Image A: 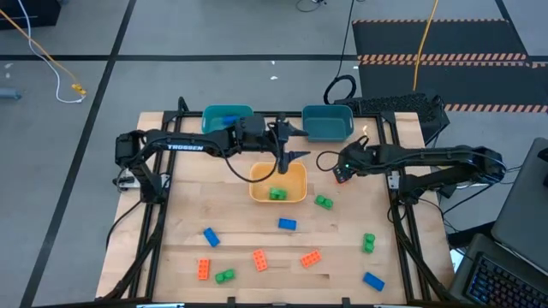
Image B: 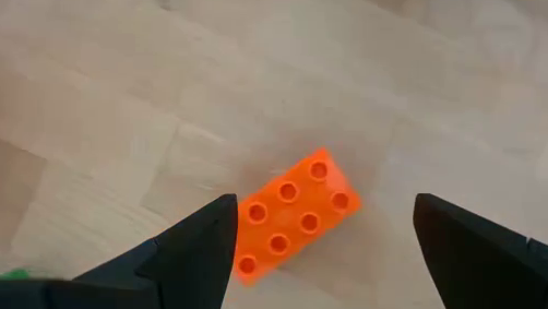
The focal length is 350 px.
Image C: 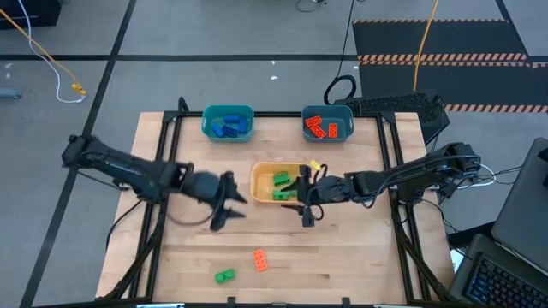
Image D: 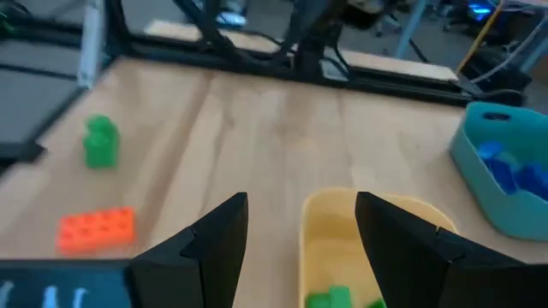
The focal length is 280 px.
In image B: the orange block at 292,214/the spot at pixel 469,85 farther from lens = The spot at pixel 469,85.
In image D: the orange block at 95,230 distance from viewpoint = 257 mm.
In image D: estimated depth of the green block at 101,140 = 316 mm.
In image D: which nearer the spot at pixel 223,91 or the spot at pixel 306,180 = The spot at pixel 306,180.
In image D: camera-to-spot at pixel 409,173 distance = 399 mm.
